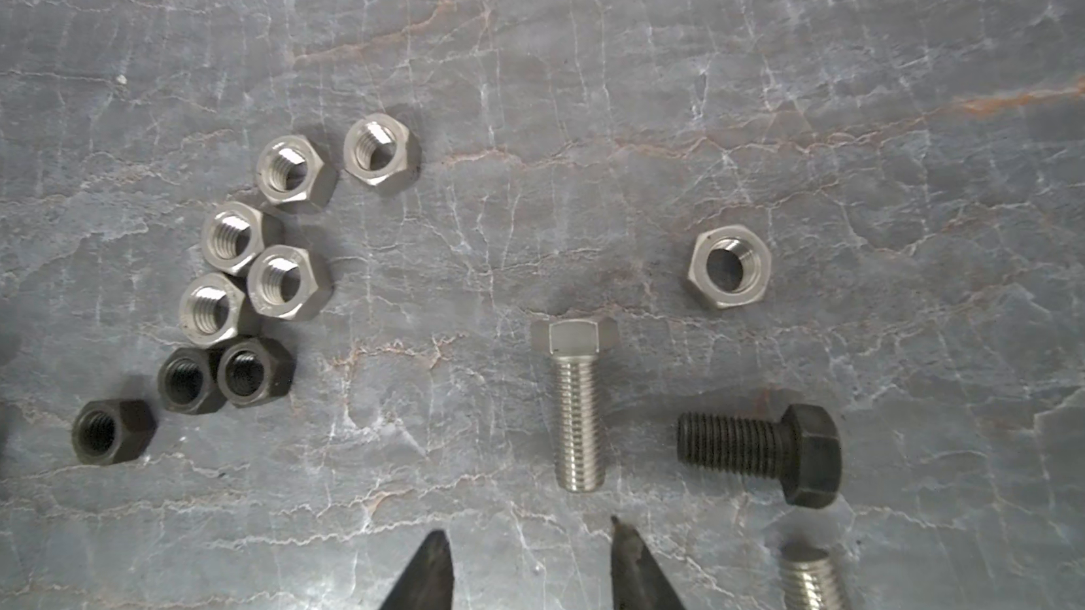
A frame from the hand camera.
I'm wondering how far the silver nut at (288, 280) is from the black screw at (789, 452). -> About 17.3 centimetres.
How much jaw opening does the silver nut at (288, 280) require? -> Probably around 2.8 centimetres.
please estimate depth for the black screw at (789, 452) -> Around 12.3 centimetres.
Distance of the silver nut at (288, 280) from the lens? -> The depth is 16.4 centimetres.
